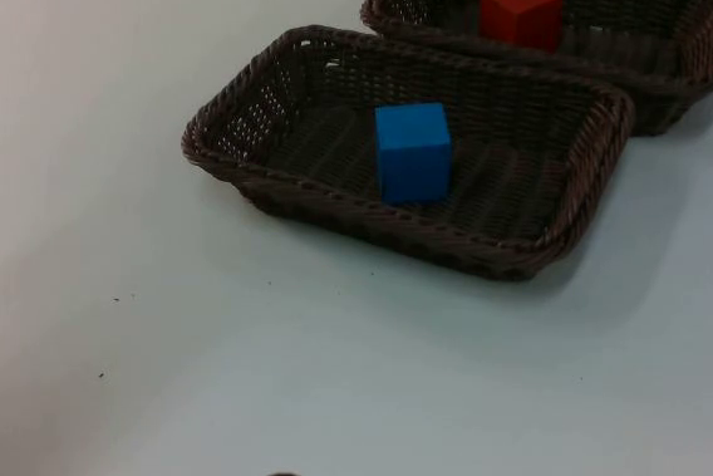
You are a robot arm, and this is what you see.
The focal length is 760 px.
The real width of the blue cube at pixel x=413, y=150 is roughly 51 mm.
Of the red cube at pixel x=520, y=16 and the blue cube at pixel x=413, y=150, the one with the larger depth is the red cube.
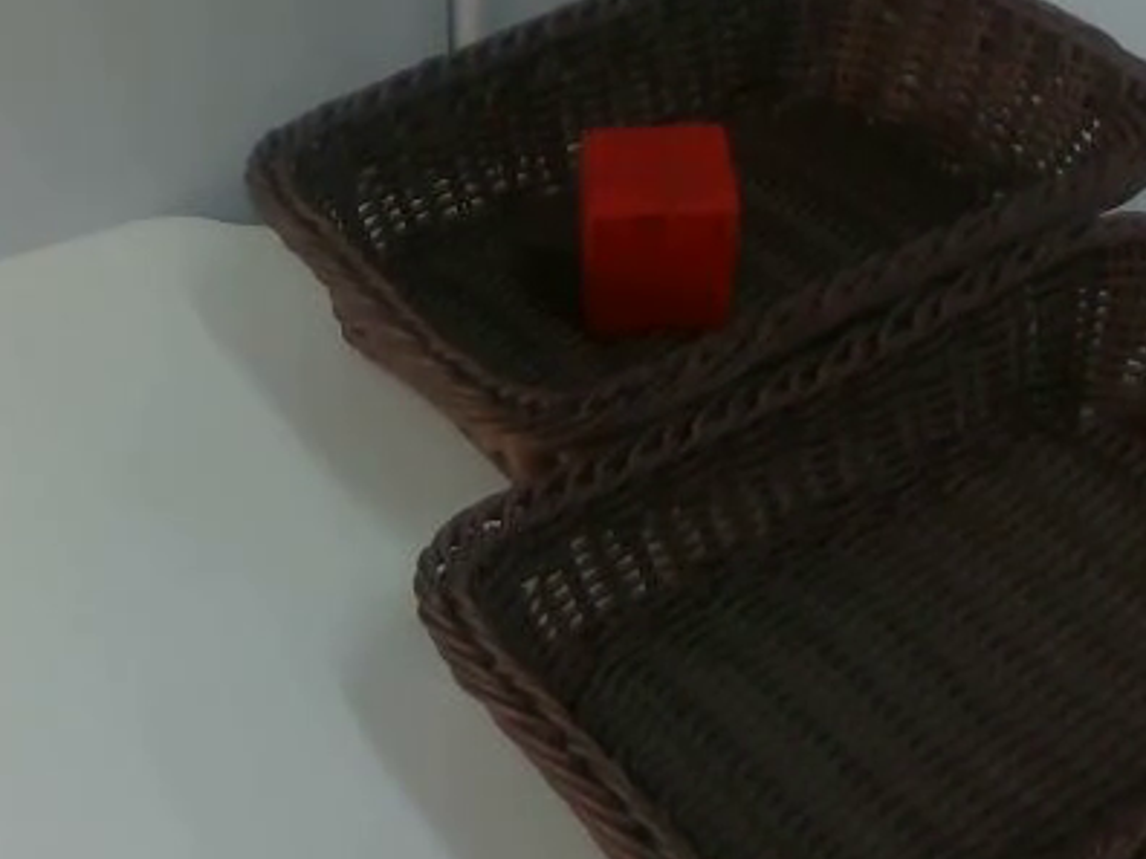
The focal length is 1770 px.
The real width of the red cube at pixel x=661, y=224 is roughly 51 mm.
